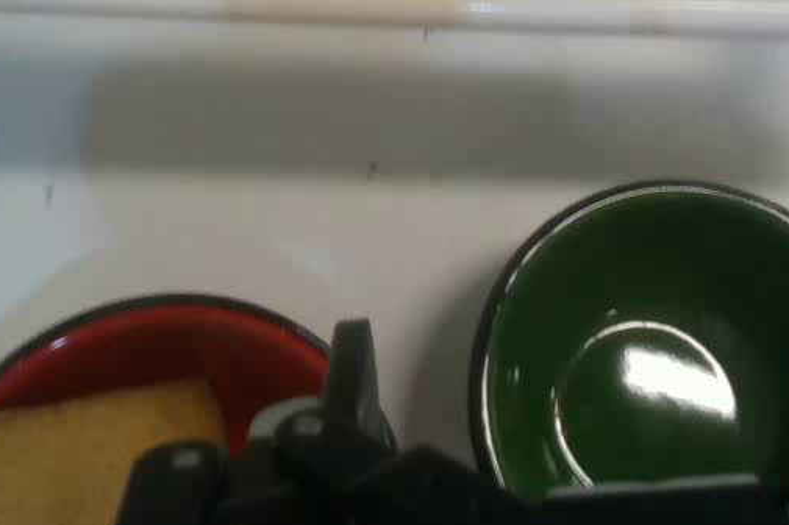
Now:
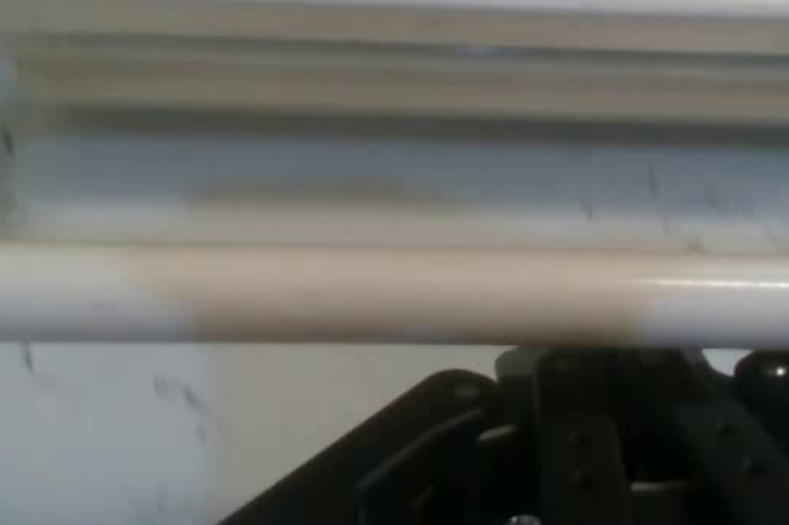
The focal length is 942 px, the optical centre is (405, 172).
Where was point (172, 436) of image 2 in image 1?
out of view
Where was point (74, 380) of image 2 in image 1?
out of view
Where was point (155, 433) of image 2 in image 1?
out of view
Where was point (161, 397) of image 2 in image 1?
out of view
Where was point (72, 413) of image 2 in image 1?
out of view
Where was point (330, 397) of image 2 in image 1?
out of view
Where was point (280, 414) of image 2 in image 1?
out of view
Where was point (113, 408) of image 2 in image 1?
out of view
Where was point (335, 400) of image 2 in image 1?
out of view
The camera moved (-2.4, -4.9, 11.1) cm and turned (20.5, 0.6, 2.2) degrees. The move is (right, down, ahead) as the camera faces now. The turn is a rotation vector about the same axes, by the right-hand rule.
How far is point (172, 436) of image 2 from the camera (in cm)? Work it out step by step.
In image 1: out of view, so can't triangulate
Estimated depth ≈ 35.4 cm
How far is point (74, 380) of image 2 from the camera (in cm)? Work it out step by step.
In image 1: out of view, so can't triangulate
Estimated depth ≈ 35.9 cm
